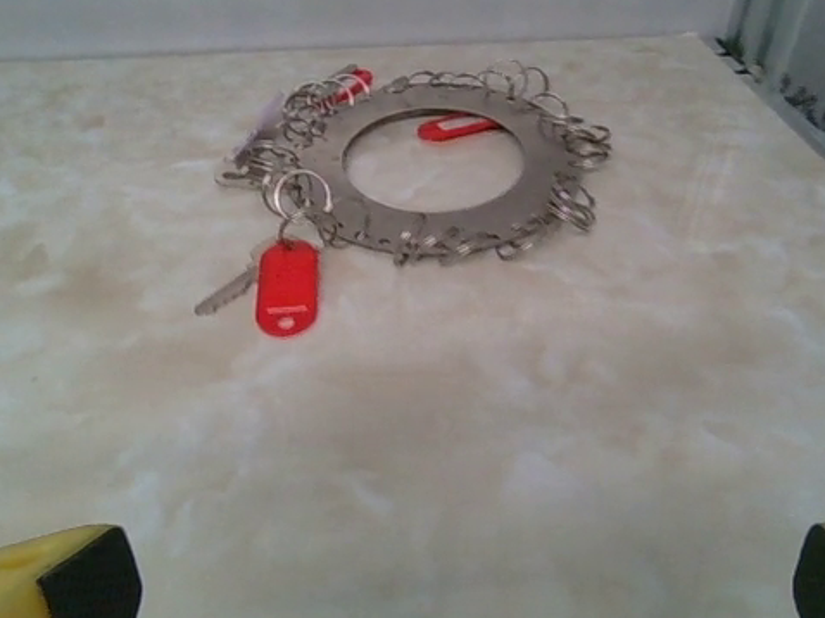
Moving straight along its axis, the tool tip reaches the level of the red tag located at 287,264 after 0.172 m.
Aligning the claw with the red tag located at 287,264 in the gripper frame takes 0.068 m left and 0.028 m down.
